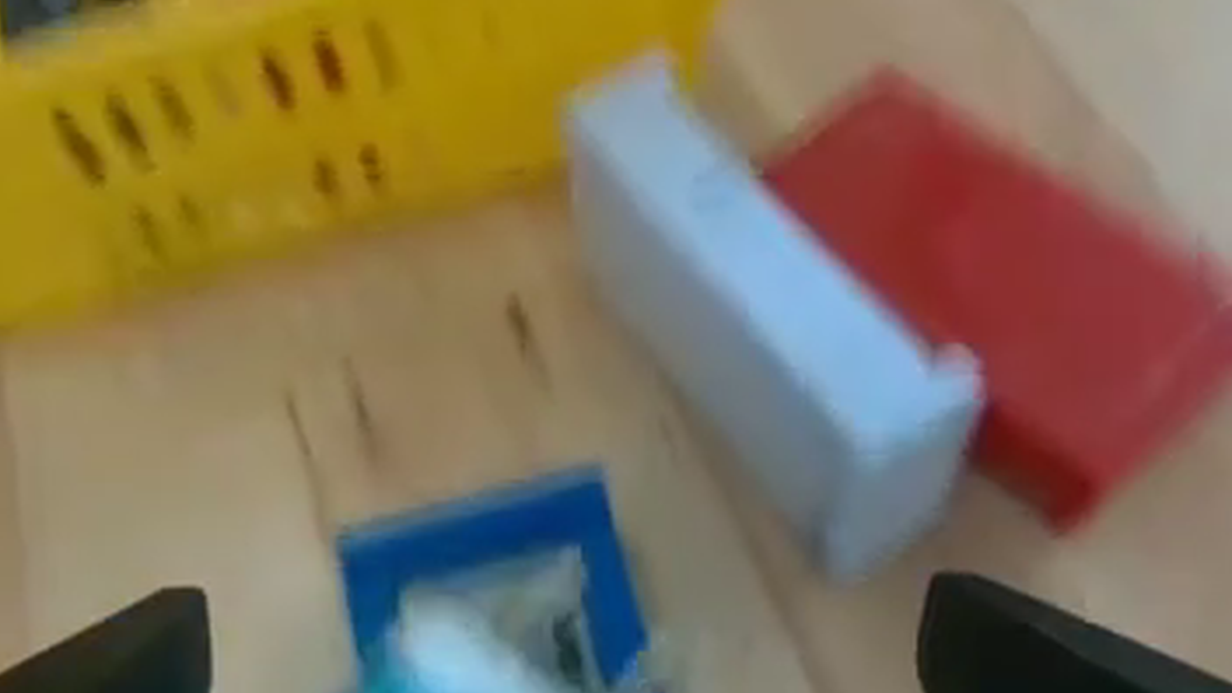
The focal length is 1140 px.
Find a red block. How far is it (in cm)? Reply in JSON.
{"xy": [1111, 327], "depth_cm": 13.6}
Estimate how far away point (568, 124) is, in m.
0.145
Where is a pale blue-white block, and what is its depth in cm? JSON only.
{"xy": [799, 365], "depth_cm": 12.1}
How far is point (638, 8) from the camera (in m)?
0.150
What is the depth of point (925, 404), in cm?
11.6
